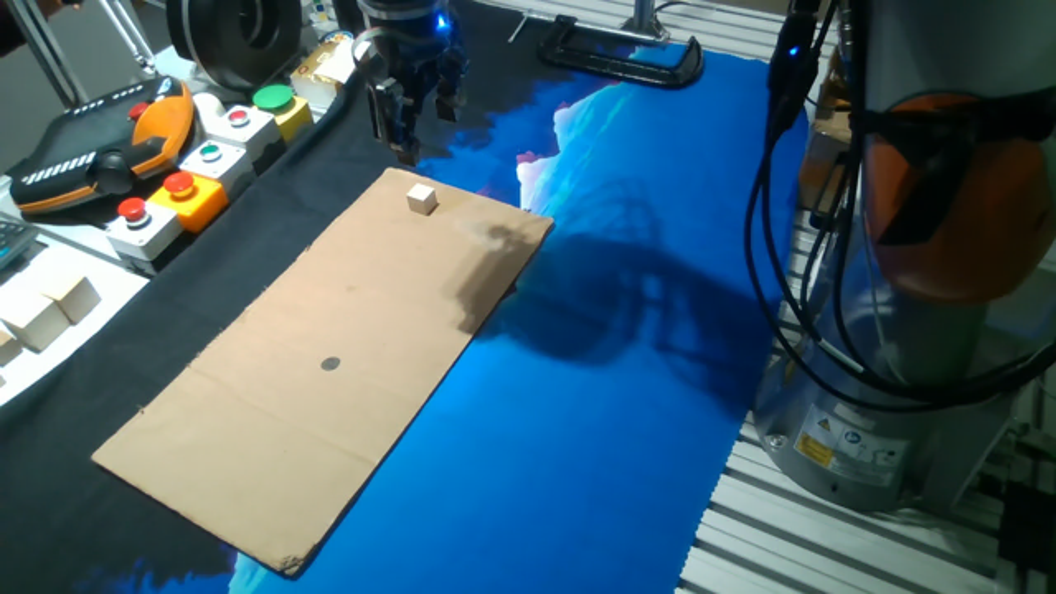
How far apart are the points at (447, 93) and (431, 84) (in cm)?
5.1
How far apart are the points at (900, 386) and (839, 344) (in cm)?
6.1
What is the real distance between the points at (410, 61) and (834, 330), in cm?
47.1
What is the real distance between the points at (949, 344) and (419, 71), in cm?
55.4
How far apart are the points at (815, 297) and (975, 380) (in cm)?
15.0
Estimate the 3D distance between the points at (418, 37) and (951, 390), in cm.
57.6
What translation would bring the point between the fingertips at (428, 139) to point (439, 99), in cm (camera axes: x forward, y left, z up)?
1.0, -1.2, 4.7
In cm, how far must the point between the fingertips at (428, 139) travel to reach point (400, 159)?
5.5
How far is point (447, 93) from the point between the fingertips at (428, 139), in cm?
5.6
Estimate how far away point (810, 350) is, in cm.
71.6
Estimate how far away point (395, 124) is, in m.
0.755
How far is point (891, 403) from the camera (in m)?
0.671
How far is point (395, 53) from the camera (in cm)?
72.9
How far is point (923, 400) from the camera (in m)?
0.662
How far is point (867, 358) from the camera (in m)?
0.668
